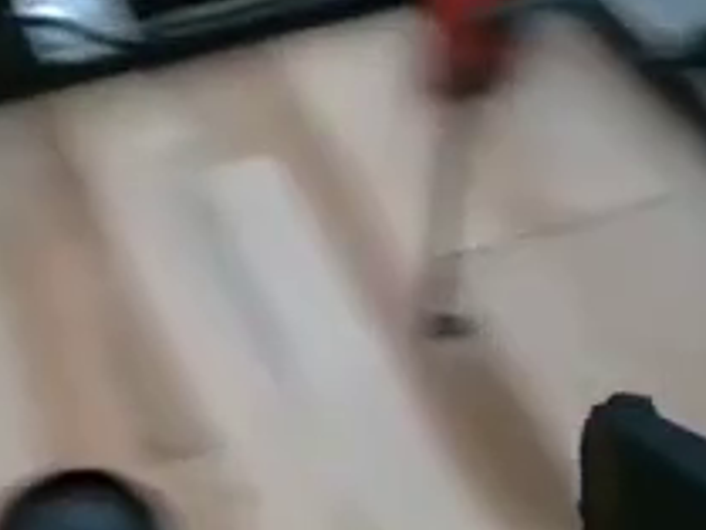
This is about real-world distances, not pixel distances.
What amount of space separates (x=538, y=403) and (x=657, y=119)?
0.879ft

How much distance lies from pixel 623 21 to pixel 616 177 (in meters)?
0.133

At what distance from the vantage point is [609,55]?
724 mm

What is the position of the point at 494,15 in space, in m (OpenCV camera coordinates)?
(0.076, -0.140, 0.640)

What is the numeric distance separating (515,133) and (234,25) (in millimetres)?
192

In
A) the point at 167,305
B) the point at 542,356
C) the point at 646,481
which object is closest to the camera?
the point at 646,481

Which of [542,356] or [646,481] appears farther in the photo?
[542,356]

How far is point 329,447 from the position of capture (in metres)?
0.509

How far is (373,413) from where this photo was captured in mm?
524

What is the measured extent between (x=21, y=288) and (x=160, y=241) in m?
0.080

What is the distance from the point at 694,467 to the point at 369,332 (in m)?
0.463

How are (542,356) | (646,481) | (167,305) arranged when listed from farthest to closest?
(167,305), (542,356), (646,481)

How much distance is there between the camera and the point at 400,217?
616 mm

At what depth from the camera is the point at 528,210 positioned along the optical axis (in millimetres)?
622

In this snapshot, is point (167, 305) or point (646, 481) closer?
point (646, 481)

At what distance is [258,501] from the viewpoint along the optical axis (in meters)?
0.486

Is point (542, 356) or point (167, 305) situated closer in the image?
point (542, 356)

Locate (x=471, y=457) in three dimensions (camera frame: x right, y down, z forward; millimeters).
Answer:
(50, 86, 510)

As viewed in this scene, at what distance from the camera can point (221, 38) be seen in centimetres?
71.4

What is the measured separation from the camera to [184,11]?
2.361 feet

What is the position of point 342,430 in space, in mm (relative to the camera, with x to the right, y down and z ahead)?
(-7, 76, 515)

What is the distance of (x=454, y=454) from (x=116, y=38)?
0.347 m

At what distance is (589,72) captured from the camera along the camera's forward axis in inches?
28.05
